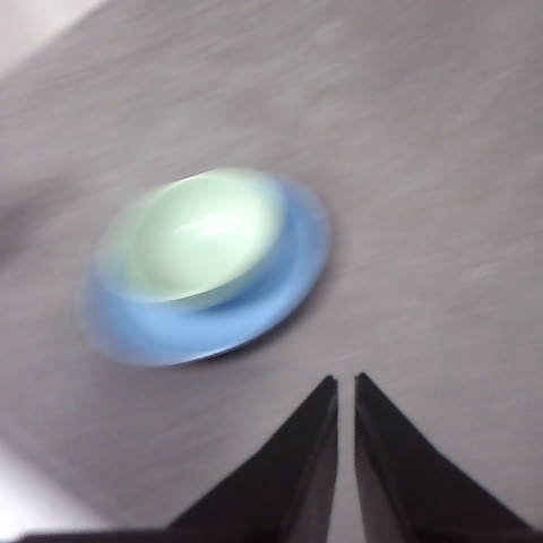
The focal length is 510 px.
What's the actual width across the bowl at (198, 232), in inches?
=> 7.1 in
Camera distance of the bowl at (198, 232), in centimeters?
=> 48.5 cm
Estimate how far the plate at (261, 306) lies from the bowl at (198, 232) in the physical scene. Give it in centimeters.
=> 10.4 cm
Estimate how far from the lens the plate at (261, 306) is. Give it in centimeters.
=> 44.1 cm
